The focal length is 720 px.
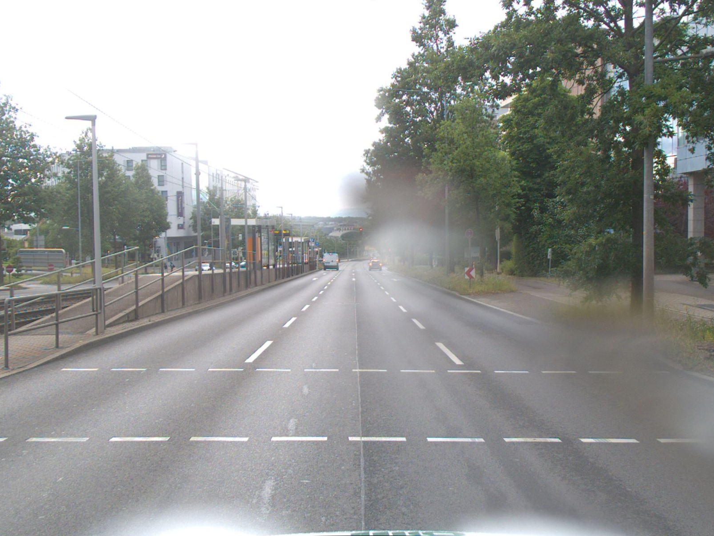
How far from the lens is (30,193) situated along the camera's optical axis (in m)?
50.6

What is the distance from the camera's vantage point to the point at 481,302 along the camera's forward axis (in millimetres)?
27717

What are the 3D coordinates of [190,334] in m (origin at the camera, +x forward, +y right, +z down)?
(15.15, -3.49, 1.33)

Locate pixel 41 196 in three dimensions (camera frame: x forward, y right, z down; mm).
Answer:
(50933, -22135, -4798)

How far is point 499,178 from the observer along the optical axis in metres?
36.1

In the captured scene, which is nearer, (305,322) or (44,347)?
(44,347)

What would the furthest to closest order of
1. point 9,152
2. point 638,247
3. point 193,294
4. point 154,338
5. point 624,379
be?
point 9,152, point 193,294, point 638,247, point 154,338, point 624,379

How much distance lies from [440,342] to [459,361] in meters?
2.75

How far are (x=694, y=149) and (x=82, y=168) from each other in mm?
65618

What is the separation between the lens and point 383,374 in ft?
33.0

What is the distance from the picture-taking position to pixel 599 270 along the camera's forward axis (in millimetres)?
15590

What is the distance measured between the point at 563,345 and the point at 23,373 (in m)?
9.30

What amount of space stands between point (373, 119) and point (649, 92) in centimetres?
3495

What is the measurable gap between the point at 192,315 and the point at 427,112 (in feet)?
101

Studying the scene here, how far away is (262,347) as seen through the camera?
13147mm

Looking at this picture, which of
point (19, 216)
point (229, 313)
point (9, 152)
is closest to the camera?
point (229, 313)

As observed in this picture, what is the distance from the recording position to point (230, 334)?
1541 cm

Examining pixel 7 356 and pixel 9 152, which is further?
pixel 9 152

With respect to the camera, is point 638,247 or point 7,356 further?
point 638,247

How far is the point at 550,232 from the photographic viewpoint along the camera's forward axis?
47.3 m

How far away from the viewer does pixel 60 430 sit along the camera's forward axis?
6.62 meters

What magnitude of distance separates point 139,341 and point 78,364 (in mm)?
3137

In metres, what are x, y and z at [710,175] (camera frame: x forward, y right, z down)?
(15.47, 7.65, -1.91)
